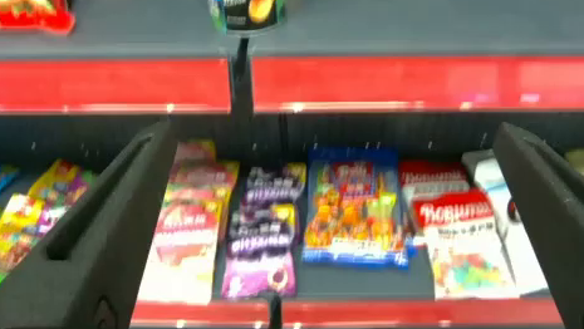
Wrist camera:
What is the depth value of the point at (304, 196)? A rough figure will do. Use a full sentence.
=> From the lens, the point at (304, 196) is about 72 cm away.
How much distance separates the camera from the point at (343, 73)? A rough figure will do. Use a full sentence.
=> The z-distance from the camera to the point at (343, 73) is 32 cm.
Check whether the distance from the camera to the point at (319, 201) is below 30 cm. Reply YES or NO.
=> NO.
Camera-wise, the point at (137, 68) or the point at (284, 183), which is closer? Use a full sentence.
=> Checking the point at (137, 68) against the point at (284, 183), the one with less depth is the point at (137, 68).
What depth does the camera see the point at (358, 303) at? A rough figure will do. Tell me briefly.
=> The depth of the point at (358, 303) is 61 cm.
